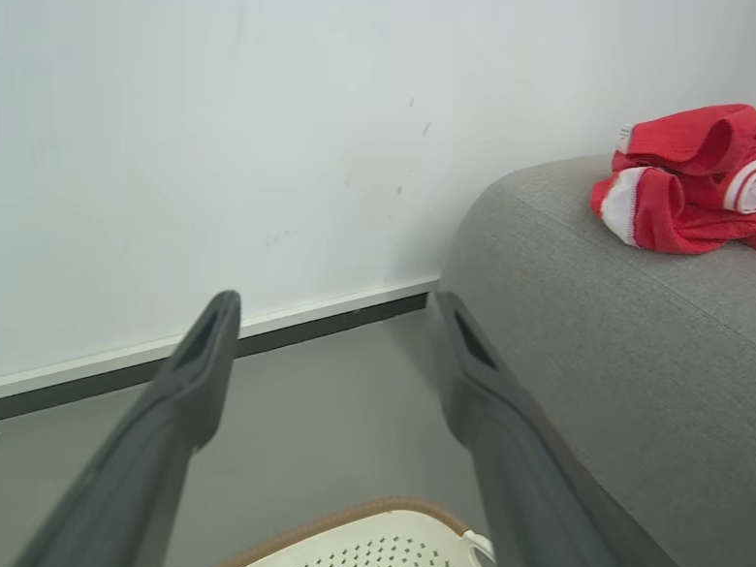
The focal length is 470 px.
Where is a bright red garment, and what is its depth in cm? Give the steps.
Location: (718, 180)
Opposite edges: (740, 240), (755, 111)
Size in the image = sqrt((755 - 740)^2 + (240 - 111)^2) = 130 px
Real size: about 11.8 cm
Depth = focal length * real size / size in the image = 470 * 11.8 / 130 = 42.7 cm
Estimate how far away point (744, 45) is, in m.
0.878
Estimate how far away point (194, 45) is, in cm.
48.1
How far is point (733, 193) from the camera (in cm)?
42.1
